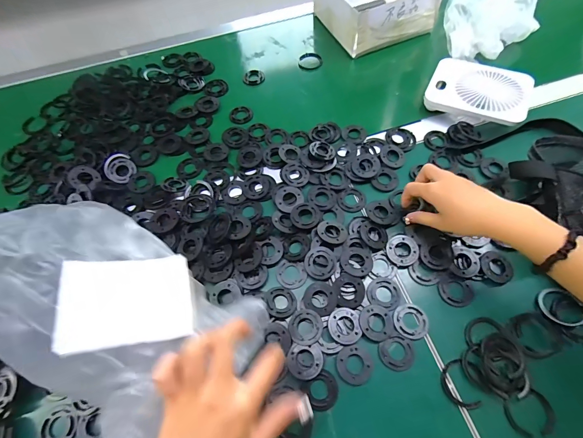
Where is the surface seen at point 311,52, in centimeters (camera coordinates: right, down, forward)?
(4.5, -36.4, 65.8)

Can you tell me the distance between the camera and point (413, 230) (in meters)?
0.439

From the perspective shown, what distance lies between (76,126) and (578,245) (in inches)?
30.72

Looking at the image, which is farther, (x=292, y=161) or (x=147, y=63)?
(x=147, y=63)

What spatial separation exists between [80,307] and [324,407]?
0.276 m

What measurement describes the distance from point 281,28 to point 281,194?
0.474 meters

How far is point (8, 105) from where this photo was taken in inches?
47.68

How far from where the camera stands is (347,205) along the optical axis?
0.477 metres

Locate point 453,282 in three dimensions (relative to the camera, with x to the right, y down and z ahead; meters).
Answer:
(0.222, 0.086, 0.411)

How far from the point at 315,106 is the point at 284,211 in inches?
10.56

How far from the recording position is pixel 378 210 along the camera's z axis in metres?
0.463

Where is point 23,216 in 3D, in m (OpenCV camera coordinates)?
(-0.253, -0.002, 0.284)

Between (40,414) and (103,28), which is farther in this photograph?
(103,28)

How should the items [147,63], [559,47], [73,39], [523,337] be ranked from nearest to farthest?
[523,337], [147,63], [559,47], [73,39]

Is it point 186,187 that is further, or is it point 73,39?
point 73,39

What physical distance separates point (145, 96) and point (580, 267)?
71.2 cm

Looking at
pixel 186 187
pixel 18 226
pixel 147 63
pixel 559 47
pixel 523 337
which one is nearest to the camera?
pixel 18 226

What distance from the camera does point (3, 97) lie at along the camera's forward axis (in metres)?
1.197

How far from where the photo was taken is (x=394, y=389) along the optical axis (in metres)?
0.361

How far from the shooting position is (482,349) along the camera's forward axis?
364 millimetres

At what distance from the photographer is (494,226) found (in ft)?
1.130

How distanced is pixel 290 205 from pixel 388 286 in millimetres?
187

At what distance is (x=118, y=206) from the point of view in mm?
480
